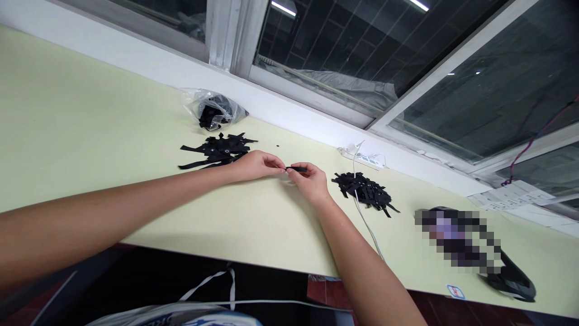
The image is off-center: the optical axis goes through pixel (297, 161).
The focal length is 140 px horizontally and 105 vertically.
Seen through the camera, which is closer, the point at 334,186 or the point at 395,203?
the point at 334,186

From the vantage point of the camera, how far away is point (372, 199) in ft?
1.487

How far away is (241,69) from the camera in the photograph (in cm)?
60.6

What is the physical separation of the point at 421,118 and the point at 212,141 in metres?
1.690

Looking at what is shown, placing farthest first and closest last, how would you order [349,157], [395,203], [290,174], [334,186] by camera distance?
[349,157] → [395,203] → [334,186] → [290,174]

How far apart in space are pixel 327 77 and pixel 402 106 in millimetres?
427

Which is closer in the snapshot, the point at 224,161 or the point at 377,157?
the point at 224,161

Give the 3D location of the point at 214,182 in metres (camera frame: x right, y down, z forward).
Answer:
(-0.140, 0.047, 0.243)

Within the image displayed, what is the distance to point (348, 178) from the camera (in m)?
0.490

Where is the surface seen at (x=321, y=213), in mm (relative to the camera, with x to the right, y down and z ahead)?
(46, 135, 280)

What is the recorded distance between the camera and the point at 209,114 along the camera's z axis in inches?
18.51

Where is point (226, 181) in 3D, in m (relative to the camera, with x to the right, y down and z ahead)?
(-0.127, 0.047, 0.257)

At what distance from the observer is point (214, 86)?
0.572m

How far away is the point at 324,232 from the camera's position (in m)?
0.279

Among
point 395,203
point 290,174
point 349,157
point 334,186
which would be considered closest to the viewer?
point 290,174

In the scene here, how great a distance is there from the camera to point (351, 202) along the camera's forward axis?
0.425 m

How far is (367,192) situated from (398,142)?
1.626ft

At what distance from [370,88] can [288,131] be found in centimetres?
53.1

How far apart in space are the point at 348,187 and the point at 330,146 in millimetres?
321

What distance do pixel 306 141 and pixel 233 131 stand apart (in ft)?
1.053

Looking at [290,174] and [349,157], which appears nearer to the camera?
[290,174]

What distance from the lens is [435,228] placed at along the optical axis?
438 millimetres

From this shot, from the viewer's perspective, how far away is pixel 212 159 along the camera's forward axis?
1.132 feet
